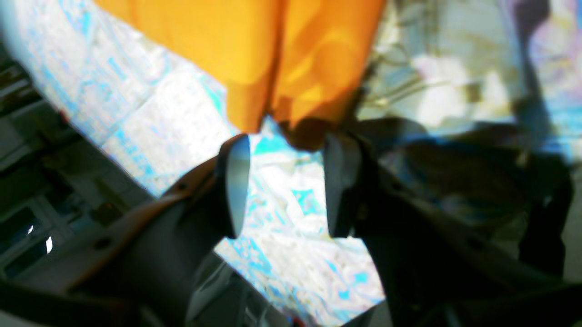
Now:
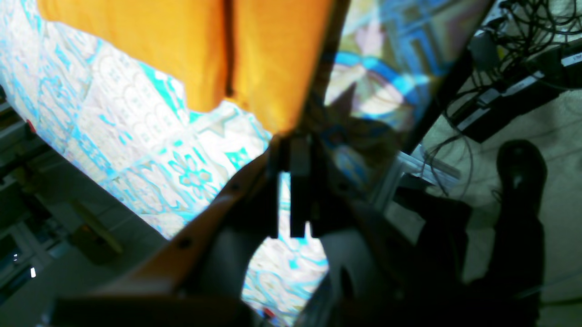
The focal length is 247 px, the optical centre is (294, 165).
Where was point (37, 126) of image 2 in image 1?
[73, 118]
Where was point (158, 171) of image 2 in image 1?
hidden
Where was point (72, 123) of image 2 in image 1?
[117, 125]
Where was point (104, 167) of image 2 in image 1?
[144, 167]
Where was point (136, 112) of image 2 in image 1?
[194, 134]
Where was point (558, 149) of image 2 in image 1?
out of view
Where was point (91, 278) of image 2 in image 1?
hidden
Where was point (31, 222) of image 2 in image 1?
[55, 196]
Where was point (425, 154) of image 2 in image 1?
hidden
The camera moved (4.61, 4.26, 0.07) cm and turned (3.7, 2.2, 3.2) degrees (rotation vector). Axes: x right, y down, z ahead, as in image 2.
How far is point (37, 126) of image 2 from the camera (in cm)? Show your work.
Match in image 1: (73, 118)
Lens distortion: small
Without the rotation = (73, 118) rotated by (-3.7, -2.2, -3.2) degrees = (55, 146)
Disparity in y = 146 − 126 = 20 px
Pixels from centre = 146 − 165 = -19 px
Depth = (focal length × move down − pixels from centre × move ahead) / disparity = (247 × 4.26 − (-19) × 0.07) / 20 = (1052.22 − (-1.33)) / 20 = 1053.55 / 20 = 52.7 cm
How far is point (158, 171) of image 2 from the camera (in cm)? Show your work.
Match in image 1: hidden, so can't triangulate
Estimated depth ≈ 29.7 cm
